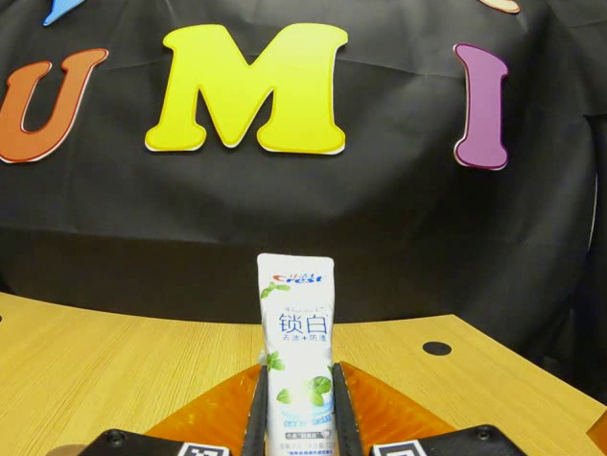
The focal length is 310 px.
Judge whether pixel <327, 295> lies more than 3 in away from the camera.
yep

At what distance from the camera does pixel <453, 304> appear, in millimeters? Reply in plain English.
The z-distance from the camera to pixel <453, 304> is 582 mm.

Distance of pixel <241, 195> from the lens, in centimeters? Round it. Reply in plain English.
Pixel <241, 195> lies at roughly 49 cm from the camera.

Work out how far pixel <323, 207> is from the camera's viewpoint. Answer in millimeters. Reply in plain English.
Looking through the camera, pixel <323, 207> is about 515 mm away.

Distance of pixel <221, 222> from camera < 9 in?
nope

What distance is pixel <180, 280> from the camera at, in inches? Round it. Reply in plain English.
From the lens, pixel <180, 280> is about 19 in away.

